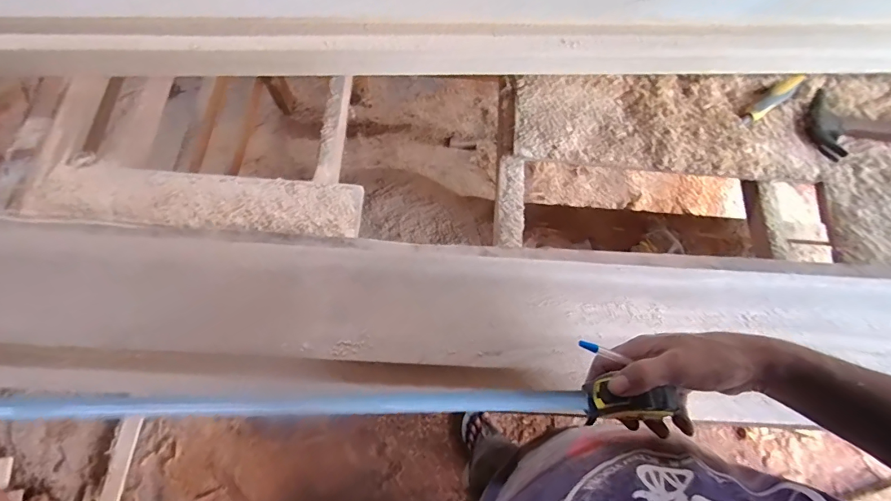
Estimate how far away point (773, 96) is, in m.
0.736
